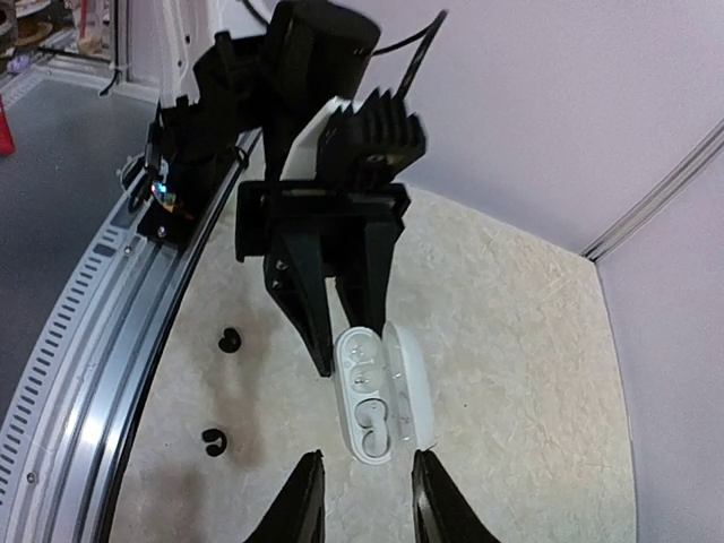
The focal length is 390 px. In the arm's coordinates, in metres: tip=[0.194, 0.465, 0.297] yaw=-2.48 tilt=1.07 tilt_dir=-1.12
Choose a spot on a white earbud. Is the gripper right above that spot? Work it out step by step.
White earbud: pixel (370, 412)
Where the gripper would land: (261, 490)
Gap right in the picture ≈ 0.025 m
Gap up in the picture ≈ 0.032 m
Picture right, in the arm's axes = (cos(yaw), sin(yaw)) = (cos(-2.48), sin(-2.48)) = (-0.789, -0.614)
Picture up, in the arm's axes = (-sin(yaw), cos(yaw)) = (0.614, -0.789)
Move = gap right · picture right + gap up · picture up = 0.025 · (-0.789, -0.614) + 0.032 · (0.614, -0.789) = (0.000, -0.041) m
Goal = tip + move = (0.194, 0.465) + (0.000, -0.041) = (0.194, 0.424) m
Length of the move = √(0.000² + (-0.041)²) = 0.041 m
Lined up (within 0.02 m)? 0.041 ≥ 0.02, so no
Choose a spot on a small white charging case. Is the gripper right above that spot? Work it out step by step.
Small white charging case: pixel (382, 370)
Where the gripper would land: (261, 490)
Gap right in the picture ≈ 0.031 m
Gap up in the picture ≈ 0.051 m
Picture right, in the arm's axes = (cos(yaw), sin(yaw)) = (cos(-2.48), sin(-2.48)) = (-0.789, -0.614)
Picture up, in the arm's axes = (-sin(yaw), cos(yaw)) = (0.614, -0.789)
Move = gap right · picture right + gap up · picture up = 0.031 · (-0.789, -0.614) + 0.051 · (0.614, -0.789) = (0.007, -0.059) m
Goal = tip + move = (0.194, 0.465) + (0.007, -0.059) = (0.201, 0.406) m
Length of the move = √(0.007² + (-0.059)²) = 0.059 m
Lined up (within 0.02 m)? 0.059 ≥ 0.02, so no
